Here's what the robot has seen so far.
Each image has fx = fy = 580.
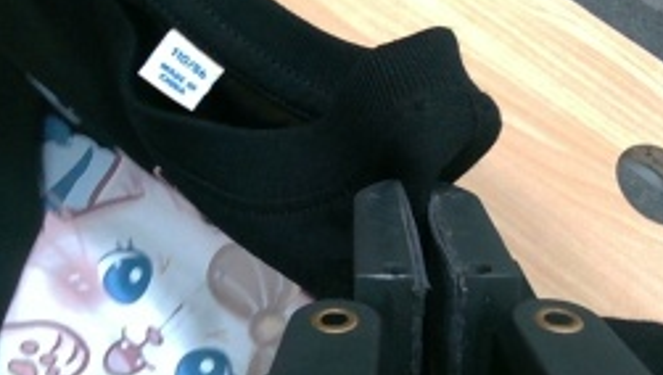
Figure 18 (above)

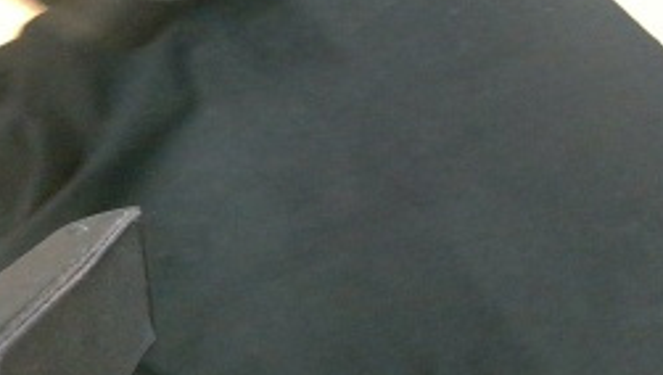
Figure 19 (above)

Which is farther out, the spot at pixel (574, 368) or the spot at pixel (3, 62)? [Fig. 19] spot at pixel (3, 62)
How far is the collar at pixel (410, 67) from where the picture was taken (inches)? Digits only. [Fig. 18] 3.8
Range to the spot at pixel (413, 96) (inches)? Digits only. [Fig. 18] 3.8
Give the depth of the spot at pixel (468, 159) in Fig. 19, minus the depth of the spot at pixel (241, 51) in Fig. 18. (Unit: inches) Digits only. 2.3
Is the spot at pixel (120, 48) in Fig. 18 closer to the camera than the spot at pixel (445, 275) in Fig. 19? Yes
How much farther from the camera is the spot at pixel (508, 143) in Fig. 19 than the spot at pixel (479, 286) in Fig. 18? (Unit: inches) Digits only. 4.0
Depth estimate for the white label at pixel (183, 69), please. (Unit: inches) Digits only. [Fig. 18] 4.9
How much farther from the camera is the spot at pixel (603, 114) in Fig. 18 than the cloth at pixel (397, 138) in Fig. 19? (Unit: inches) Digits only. 5.4
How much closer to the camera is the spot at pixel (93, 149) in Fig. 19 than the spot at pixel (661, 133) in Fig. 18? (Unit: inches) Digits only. 5.4
